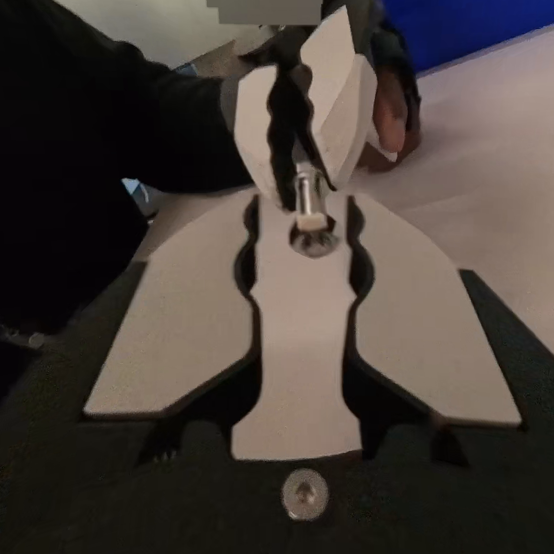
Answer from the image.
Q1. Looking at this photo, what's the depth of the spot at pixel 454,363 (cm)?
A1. 7.0

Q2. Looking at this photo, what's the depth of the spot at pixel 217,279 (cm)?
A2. 8.8

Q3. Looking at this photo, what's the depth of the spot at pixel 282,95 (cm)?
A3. 17.7

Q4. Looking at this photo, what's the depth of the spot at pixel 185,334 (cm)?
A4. 7.7

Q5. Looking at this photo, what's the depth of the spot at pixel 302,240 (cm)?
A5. 13.4

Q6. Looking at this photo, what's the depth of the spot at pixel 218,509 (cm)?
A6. 5.2

